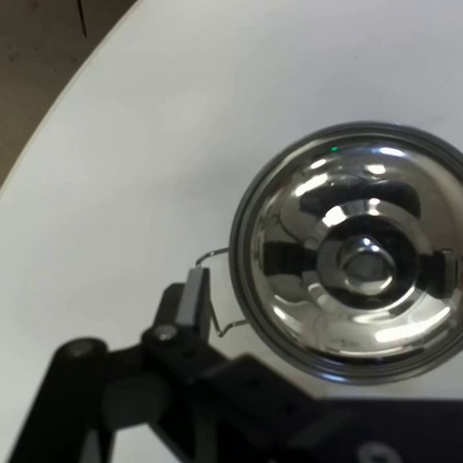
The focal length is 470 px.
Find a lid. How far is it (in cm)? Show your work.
Location: (369, 220)
Endpoints: (304, 369), (427, 133)
Size in the image = sqrt((427 - 304)**2 + (369 - 133)**2) = 266 px
Real size ~ 9.6 cm
Depth = focal length * real size / size in the image = 470 * 9.6 / 266 = 17.0 cm
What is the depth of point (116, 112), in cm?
22.1
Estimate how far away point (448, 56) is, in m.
0.195
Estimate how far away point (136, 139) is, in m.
0.222
